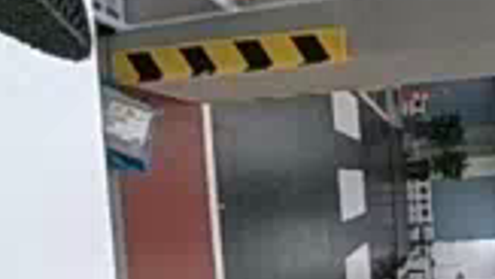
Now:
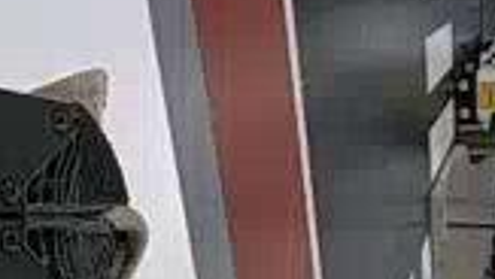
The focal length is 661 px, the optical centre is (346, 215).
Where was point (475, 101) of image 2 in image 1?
out of view
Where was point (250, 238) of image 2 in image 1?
out of view
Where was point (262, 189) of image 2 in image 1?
out of view
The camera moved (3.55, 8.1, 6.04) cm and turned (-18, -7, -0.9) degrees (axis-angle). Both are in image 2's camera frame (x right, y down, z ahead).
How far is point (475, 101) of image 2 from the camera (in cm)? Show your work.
Match in image 1: out of view, so can't triangulate
Estimated depth ≈ 882.7 cm
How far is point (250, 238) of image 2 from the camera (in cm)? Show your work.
Match in image 1: out of view, so can't triangulate
Estimated depth ≈ 263.4 cm
